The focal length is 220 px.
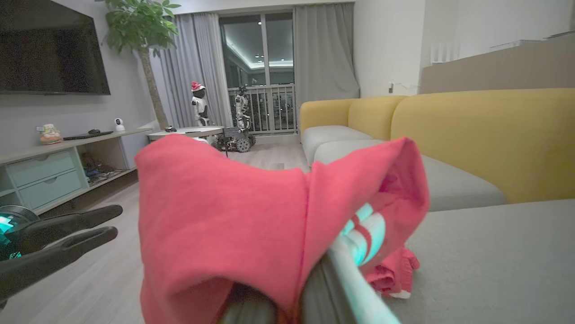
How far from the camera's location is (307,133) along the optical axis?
8.297 feet

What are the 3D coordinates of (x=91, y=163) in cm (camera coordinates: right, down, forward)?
(-179.0, 1.7, 201.9)

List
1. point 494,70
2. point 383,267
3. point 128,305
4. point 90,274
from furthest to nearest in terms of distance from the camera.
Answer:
point 494,70, point 90,274, point 128,305, point 383,267

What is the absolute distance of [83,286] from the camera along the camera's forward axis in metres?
0.93

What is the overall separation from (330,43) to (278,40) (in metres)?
0.91

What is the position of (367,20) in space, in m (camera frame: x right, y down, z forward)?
(1.055, -1.857, 2.945)

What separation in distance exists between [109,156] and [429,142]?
256.4 centimetres

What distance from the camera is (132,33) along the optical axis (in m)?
2.46

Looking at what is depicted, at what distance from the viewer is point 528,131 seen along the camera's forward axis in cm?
72.7

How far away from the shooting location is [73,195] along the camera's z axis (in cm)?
155.2

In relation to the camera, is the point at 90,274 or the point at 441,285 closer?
the point at 441,285

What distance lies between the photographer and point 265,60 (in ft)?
12.65

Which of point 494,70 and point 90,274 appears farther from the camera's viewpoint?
point 494,70

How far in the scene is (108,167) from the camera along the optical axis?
2040 mm

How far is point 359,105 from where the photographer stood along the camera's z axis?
2.46m

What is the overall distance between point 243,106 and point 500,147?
3060mm

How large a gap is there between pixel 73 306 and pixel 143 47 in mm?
2662

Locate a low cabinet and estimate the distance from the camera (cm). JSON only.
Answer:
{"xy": [53, 171], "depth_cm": 142.6}
